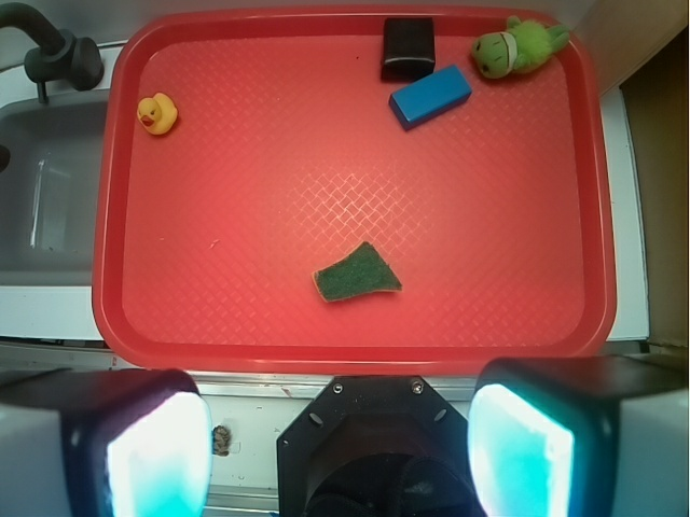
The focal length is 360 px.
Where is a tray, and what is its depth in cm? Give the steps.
Location: (270, 183)
Endpoints: (100, 187), (607, 192)
Apparent size = √((607 − 100)² + (192 − 187)²) = 507 px
Physical size ≈ 43.1 cm
Depth = focal length × physical size / apparent size = 360 × 43.1 / 507 = 30.6 cm
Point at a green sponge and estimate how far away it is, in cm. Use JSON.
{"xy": [356, 273], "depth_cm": 26.1}
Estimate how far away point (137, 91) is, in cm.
32.1
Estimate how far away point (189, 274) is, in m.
0.301
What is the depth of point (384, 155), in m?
0.303
